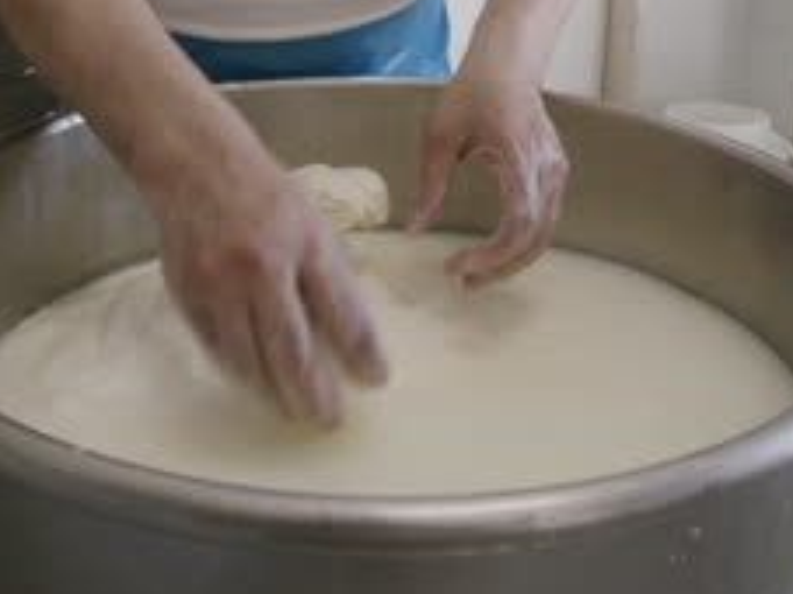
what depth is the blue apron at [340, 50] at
Roughly 45.8 in.

